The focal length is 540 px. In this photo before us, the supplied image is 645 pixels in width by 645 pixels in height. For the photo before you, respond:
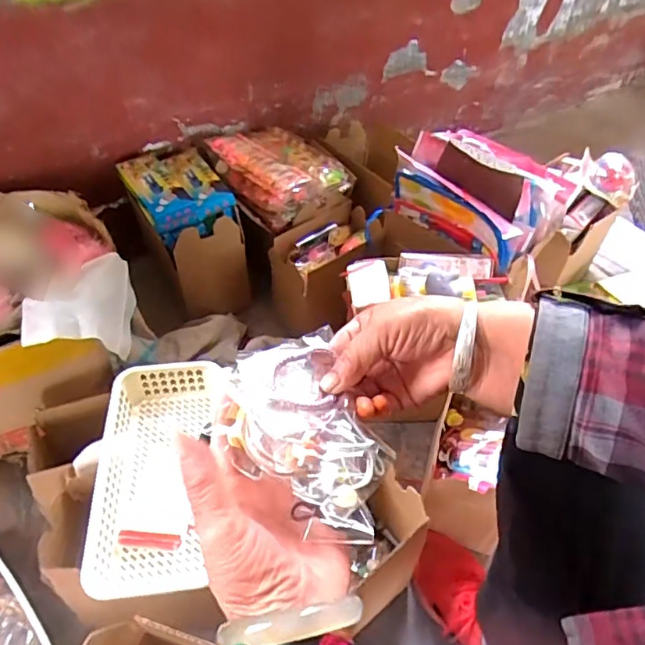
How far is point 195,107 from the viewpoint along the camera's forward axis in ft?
3.43

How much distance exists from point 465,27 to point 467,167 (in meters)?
0.78

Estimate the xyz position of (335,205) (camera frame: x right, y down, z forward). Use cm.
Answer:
(2.4, -21.9, 100.7)

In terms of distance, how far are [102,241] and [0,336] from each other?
205mm

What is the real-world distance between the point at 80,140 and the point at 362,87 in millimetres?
670

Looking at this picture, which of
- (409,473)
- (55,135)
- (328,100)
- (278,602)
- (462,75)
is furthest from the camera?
(462,75)

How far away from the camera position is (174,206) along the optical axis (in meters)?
0.86

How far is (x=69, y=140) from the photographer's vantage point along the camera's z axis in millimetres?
950

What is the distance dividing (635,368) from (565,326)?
44mm

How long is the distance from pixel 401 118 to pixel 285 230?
26.31 inches

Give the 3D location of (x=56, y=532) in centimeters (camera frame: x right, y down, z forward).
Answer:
(-28.6, 22.6, 57.8)

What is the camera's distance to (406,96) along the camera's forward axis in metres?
1.37

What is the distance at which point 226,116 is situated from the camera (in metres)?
1.10

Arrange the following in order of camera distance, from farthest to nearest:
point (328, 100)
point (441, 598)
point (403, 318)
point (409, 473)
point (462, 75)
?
point (462, 75)
point (328, 100)
point (409, 473)
point (441, 598)
point (403, 318)

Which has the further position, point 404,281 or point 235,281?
point 235,281

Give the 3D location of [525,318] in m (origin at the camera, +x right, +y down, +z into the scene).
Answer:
(0.129, -0.002, 0.340)

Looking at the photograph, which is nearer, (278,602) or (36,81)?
(278,602)

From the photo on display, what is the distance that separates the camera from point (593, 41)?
165.1 cm

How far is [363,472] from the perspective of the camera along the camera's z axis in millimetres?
325

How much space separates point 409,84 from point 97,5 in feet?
2.51

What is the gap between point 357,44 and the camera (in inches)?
49.43

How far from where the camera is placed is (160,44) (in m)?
0.93
